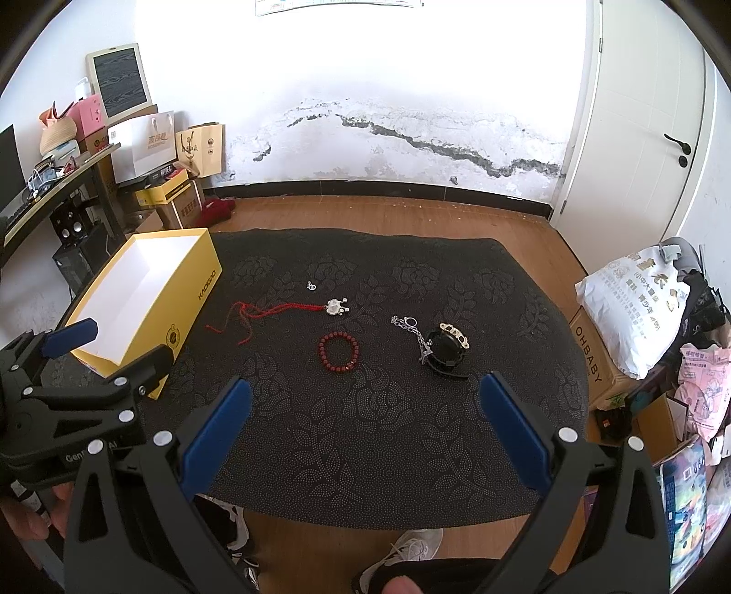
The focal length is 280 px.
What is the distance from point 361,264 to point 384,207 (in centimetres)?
116.8

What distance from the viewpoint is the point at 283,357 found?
15.60 inches

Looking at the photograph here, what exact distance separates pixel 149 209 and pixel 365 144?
131.5cm

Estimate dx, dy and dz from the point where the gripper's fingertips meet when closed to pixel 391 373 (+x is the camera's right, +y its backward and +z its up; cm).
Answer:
(3.5, -25.4, -6.8)

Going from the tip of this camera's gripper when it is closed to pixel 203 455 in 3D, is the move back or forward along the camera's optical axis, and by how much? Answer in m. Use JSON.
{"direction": "back", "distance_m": 0.063}

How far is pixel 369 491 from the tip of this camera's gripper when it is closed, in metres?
0.234

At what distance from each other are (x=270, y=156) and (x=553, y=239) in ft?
6.134

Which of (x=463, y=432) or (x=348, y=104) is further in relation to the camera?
(x=348, y=104)

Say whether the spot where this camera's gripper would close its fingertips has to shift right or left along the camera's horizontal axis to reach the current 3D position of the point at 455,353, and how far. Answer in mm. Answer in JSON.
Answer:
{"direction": "right", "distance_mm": 123}

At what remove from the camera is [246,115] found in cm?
131.3

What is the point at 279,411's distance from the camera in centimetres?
33.9

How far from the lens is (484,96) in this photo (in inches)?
45.99

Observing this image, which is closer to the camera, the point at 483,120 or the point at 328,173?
the point at 483,120

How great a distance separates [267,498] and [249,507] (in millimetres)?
28

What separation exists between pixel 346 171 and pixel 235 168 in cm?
75.5

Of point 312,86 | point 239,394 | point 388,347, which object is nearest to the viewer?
point 239,394

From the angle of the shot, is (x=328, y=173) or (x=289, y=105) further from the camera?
(x=328, y=173)

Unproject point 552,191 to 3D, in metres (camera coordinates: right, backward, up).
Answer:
(1.281, -1.509, 0.743)

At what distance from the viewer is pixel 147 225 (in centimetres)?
107.8

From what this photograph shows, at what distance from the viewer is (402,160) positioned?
1.518m

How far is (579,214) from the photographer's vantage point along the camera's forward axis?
4.197 feet

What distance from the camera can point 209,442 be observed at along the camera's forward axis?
0.071 meters

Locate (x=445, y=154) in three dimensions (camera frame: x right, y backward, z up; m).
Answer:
(0.470, -1.466, 0.863)

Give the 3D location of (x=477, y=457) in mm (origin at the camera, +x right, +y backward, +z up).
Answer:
(141, -293, -200)

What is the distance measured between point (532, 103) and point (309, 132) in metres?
1.358

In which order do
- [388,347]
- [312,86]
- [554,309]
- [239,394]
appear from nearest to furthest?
1. [239,394]
2. [388,347]
3. [554,309]
4. [312,86]

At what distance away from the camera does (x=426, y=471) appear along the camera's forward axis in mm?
286
